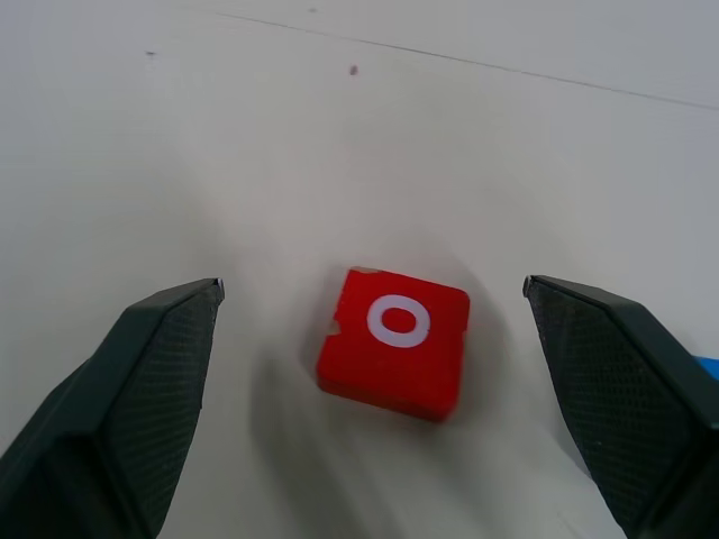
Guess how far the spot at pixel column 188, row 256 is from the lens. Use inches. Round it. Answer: The spot at pixel column 188, row 256 is at a depth of 5 inches.
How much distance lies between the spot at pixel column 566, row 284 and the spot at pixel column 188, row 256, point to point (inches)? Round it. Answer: The segment joining the spot at pixel column 566, row 284 and the spot at pixel column 188, row 256 has a length of 4 inches.
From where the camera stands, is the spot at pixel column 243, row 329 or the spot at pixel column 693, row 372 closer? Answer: From the camera's viewpoint, the closer of the spot at pixel column 243, row 329 and the spot at pixel column 693, row 372 is the spot at pixel column 693, row 372.
